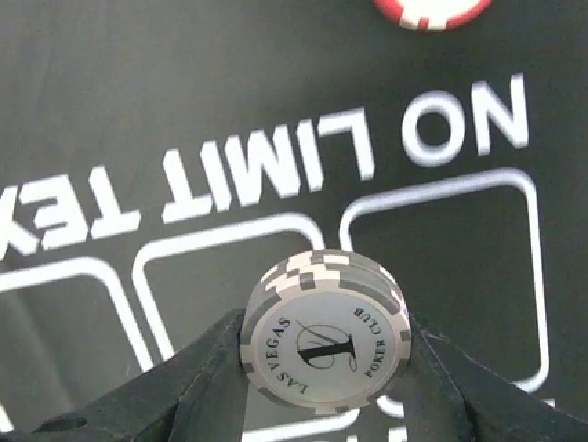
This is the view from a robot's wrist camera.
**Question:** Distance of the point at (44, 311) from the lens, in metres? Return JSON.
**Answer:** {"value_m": 0.214}

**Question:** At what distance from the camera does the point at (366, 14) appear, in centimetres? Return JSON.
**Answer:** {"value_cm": 17.4}

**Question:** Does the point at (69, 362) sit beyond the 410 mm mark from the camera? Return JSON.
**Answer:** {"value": false}

